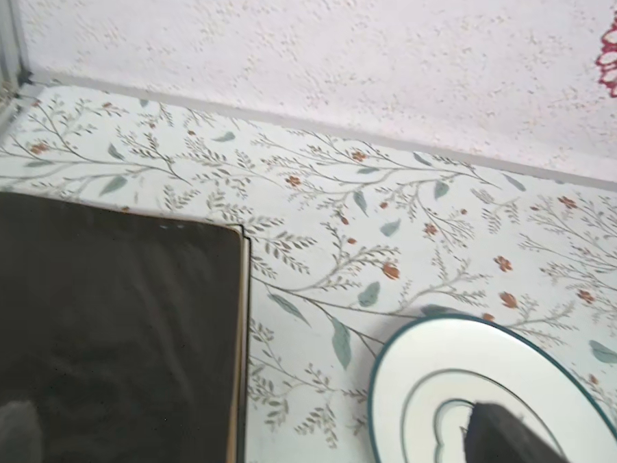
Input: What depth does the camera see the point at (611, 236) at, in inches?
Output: around 21.2 in
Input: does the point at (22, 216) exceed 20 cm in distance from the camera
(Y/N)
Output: Y
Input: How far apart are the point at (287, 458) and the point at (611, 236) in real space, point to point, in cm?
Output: around 42.0 cm
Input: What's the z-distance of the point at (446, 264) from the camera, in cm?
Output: around 45.7 cm
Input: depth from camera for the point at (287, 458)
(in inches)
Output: around 12.7 in
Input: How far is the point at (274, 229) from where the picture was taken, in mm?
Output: around 434 mm
